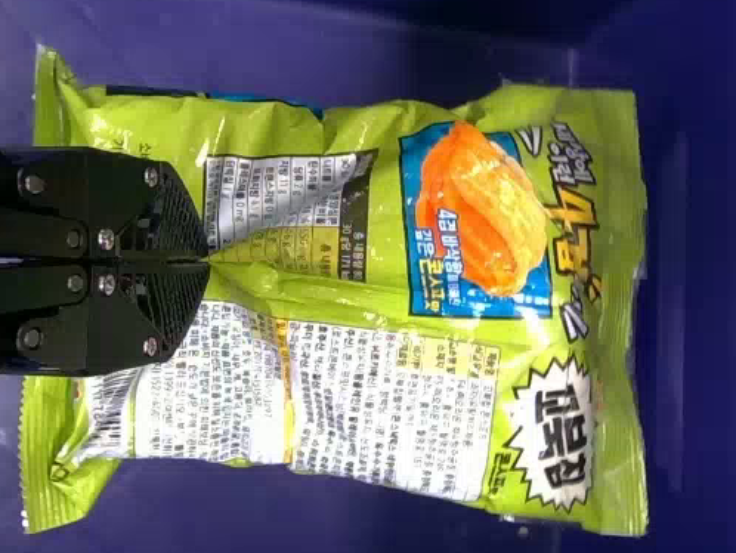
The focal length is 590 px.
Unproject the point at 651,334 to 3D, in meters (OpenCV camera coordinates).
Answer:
(0.119, 0.025, 0.239)

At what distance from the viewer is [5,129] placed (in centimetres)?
23.1

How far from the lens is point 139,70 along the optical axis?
0.239 metres

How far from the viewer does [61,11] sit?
23.6 cm

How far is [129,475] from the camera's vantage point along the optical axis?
0.243 meters

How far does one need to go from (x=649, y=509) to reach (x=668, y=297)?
0.087 metres

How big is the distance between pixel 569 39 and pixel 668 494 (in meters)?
0.213

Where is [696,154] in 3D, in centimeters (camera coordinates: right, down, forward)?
(13.0, -4.8, 22.0)

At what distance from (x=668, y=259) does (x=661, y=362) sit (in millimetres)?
43

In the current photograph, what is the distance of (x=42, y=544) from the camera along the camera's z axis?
0.236m

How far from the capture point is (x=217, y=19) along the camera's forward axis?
0.812 feet

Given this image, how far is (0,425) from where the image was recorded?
0.232 metres

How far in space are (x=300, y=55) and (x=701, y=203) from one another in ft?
0.580

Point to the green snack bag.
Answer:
(383,300)

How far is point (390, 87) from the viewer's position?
261mm
